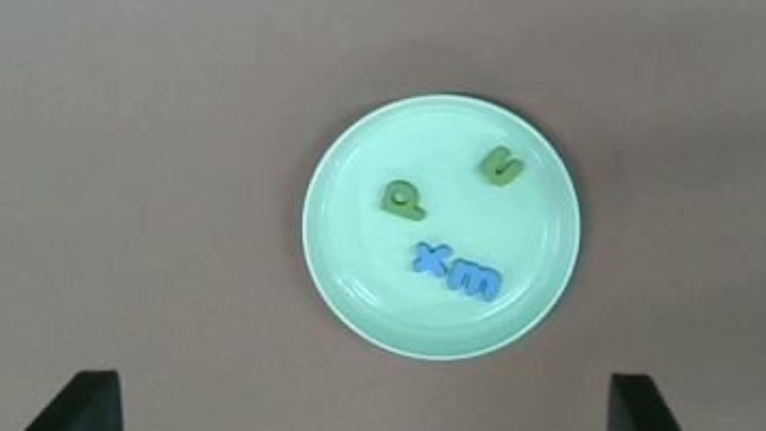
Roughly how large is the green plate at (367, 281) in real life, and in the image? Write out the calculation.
Actual size ≈ 20.0 cm
Edges: (303, 227), (580, 227)
Size in the image = 580 - 303 = 277 px
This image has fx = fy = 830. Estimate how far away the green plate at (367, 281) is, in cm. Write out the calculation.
Distance from the camera = focal length · actual size / size in the image = 830 · 20.0 / 277 = 59.9 cm
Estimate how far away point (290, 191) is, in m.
0.622
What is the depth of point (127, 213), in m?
0.627
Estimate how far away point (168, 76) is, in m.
0.608
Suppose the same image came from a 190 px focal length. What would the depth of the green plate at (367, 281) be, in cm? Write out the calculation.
Distance from the camera = focal length · actual size / size in the image = 190 · 20.0 / 277 = 13.7 cm
